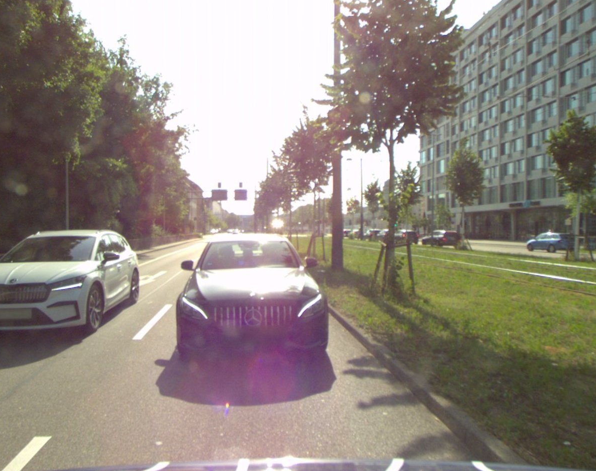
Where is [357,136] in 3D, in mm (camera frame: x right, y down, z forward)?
(1183, -2058, 9736)

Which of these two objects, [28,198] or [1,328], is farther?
[28,198]

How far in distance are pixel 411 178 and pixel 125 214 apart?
78.8 ft

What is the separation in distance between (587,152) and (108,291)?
68.0 feet

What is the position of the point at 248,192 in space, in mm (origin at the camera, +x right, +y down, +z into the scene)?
(-7305, -6123, 64285)

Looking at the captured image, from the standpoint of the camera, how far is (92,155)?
2507 cm

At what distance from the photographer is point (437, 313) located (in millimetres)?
8417

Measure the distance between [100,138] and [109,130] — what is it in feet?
3.52

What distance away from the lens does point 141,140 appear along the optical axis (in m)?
27.1

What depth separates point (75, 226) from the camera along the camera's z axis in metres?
21.4

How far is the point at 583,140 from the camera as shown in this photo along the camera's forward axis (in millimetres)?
20822

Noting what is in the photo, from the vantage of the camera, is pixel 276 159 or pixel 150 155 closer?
pixel 150 155

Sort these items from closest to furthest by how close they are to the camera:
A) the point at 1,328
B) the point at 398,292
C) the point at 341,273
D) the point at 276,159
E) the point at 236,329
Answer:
the point at 236,329 → the point at 1,328 → the point at 398,292 → the point at 341,273 → the point at 276,159

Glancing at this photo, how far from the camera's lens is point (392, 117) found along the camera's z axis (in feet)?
29.1

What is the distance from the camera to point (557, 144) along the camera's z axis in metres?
21.3

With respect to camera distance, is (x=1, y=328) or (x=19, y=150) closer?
(x=1, y=328)

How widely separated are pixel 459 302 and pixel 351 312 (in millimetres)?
2701

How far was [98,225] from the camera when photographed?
1014 inches

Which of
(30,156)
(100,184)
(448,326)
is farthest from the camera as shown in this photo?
(100,184)

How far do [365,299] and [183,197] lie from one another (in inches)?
2117

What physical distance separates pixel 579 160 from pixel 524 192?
43100 millimetres

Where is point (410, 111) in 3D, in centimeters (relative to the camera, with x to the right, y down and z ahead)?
(197, -226, 858)

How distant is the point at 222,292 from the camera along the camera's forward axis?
5.57 m
